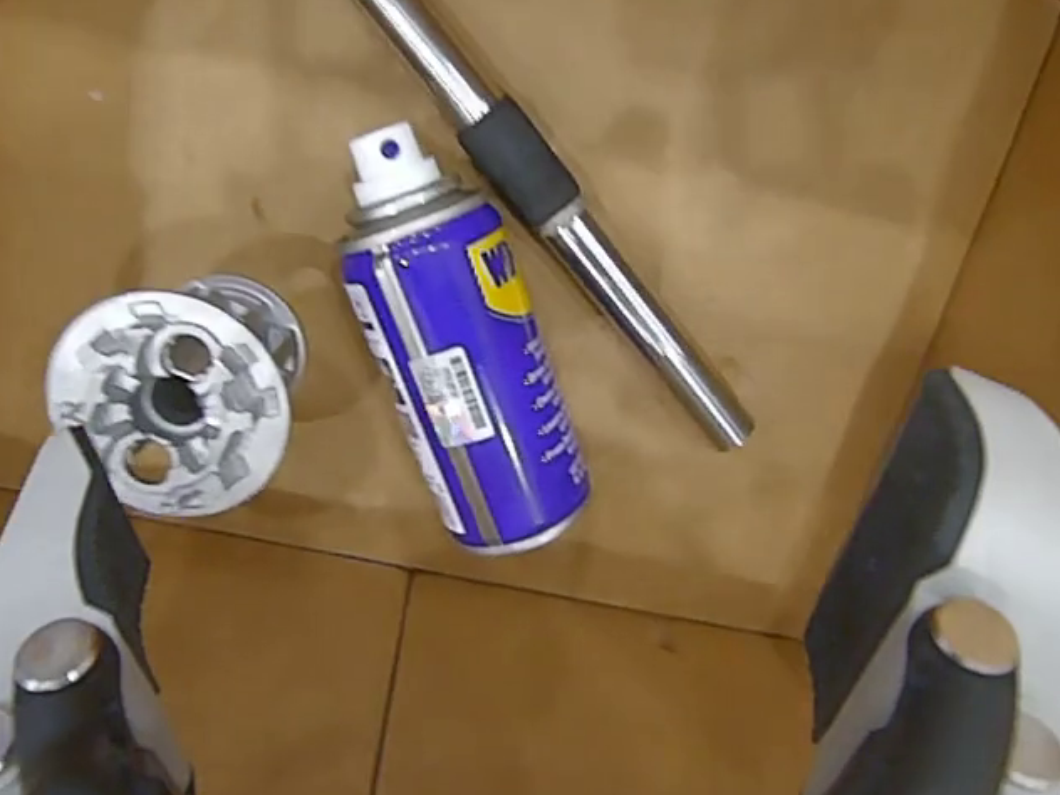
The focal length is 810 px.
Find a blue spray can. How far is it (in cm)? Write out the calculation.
Position in the image: (433, 284)
Edges: (379, 129), (529, 549)
Size in the image = √((529 - 379)² + (549 - 129)²) = 446 px
Physical size ≈ 12.2 cm
Depth = focal length × physical size / size in the image = 810 × 12.2 / 446 = 22.2 cm
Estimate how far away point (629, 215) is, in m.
0.24
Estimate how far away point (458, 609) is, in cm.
26.0
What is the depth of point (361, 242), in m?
0.21
